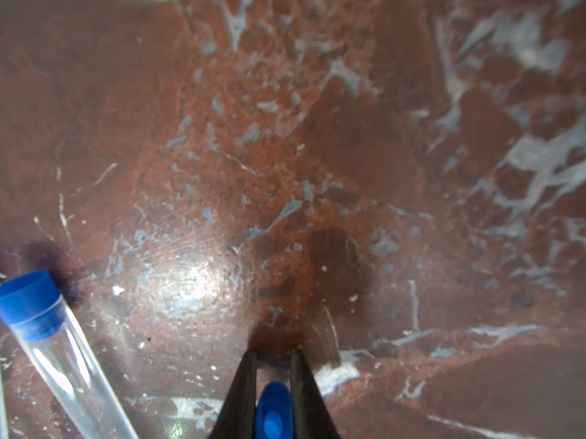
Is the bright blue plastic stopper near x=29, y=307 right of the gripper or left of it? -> left
